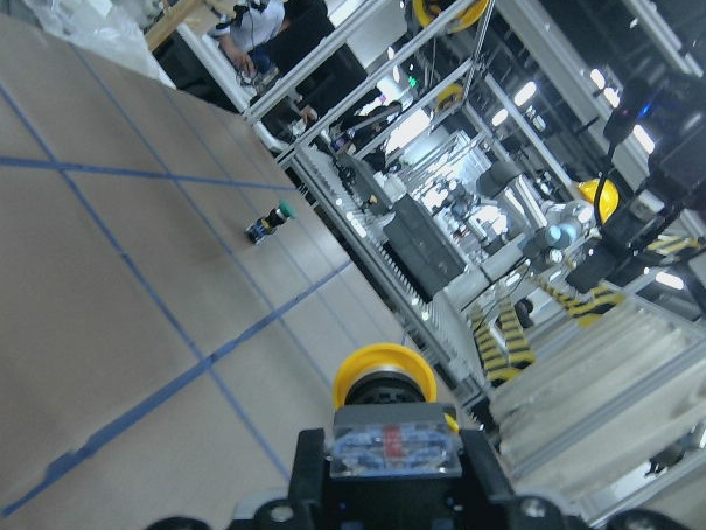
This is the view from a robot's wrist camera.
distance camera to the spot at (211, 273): 26.8 inches
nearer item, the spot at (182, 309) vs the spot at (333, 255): the spot at (182, 309)
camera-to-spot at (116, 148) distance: 27.8 inches
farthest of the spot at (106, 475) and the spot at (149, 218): the spot at (149, 218)
